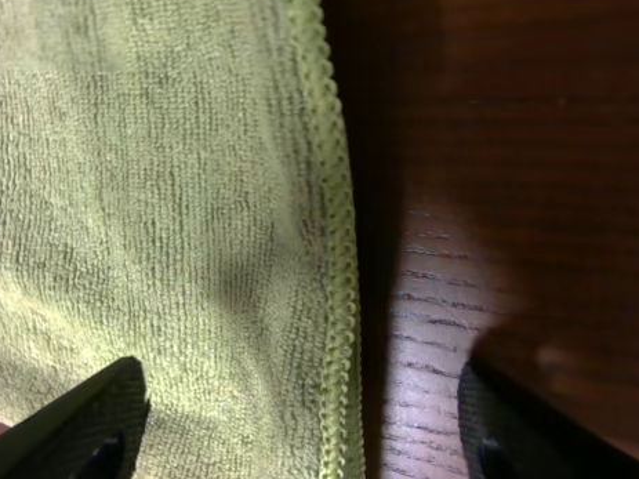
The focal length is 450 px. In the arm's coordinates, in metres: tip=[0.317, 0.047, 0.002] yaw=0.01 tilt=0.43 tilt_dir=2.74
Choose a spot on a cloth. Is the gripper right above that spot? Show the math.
Cloth: pixel (106, 217)
Going straight down, the gripper lands at: (309, 376)
Error right in the picture ≈ -0.059 m
Error up in the picture ≈ 0.031 m
Picture right, in the arm's axes = (cos(yaw), sin(yaw)) = (cos(0.01), sin(0.01)) = (1.000, 0.010)
Picture up, in the arm's axes = (-sin(yaw), cos(yaw)) = (-0.010, 1.000)
Move = error right × picture right + error up × picture up = -0.059 × (1.000, 0.010) + 0.031 × (-0.010, 1.000) = (-0.059, 0.030) m
Goal = tip + move = (0.317, 0.047) + (-0.059, 0.030) = (0.258, 0.077) m
Length of the move = √((-0.059)² + 0.030²) = 0.066 m
Lined up (within 0.02 m)? 0.066 ≥ 0.02, so no
